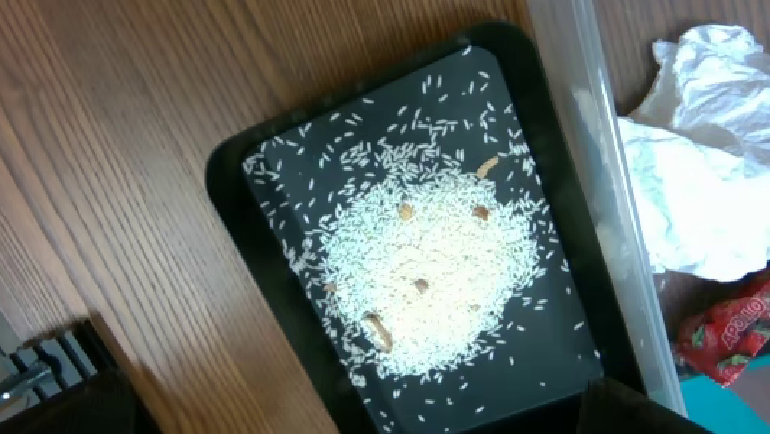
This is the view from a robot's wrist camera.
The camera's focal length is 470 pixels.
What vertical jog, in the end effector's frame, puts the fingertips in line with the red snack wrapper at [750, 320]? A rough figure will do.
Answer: 9 cm down
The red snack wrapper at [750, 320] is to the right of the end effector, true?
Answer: yep
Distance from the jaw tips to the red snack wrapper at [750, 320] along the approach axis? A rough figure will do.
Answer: 15 cm
